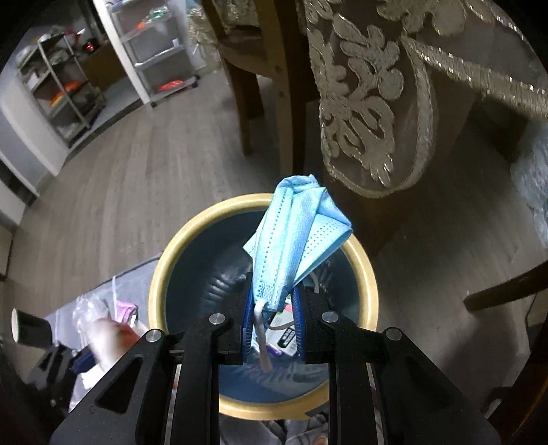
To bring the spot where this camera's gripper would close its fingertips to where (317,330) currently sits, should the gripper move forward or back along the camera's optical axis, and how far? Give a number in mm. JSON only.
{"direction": "back", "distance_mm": 54}

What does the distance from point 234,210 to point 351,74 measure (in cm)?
20.1

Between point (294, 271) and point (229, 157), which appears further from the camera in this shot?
point (229, 157)

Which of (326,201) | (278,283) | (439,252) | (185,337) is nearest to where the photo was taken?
(185,337)

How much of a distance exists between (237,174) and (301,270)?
584 mm

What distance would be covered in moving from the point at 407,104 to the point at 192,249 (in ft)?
0.893

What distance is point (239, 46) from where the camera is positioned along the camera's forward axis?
0.258 m

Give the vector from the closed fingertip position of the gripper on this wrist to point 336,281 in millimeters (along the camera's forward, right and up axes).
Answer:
(137, 81, -38)

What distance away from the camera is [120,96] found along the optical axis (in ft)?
5.090

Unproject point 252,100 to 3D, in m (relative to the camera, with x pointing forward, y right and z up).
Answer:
(0.699, -0.087, 0.480)

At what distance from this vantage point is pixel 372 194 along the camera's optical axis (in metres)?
0.162

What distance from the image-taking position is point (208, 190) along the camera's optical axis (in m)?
0.628

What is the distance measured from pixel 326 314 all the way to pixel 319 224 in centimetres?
5.3

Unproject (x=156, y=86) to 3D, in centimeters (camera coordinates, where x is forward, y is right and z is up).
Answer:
(103.4, -80.7, 95.0)

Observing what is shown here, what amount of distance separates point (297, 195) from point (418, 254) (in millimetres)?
490

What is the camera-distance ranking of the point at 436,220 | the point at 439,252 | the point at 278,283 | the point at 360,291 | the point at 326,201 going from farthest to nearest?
the point at 436,220, the point at 439,252, the point at 360,291, the point at 326,201, the point at 278,283

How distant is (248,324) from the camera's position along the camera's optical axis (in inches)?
3.22

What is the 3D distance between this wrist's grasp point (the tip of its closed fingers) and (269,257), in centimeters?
3.2

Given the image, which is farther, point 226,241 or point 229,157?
point 229,157

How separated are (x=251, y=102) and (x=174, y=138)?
1.263ft

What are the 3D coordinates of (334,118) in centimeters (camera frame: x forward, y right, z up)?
(15.2, 4.8, 8.8)

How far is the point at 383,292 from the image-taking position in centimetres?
42.2

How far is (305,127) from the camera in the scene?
278 millimetres

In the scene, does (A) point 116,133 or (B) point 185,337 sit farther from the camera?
(A) point 116,133

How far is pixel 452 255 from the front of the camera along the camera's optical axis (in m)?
0.423

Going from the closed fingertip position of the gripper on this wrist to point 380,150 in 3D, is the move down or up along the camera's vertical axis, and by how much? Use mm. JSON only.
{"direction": "up", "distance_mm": 90}

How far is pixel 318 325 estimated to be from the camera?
0.253 feet
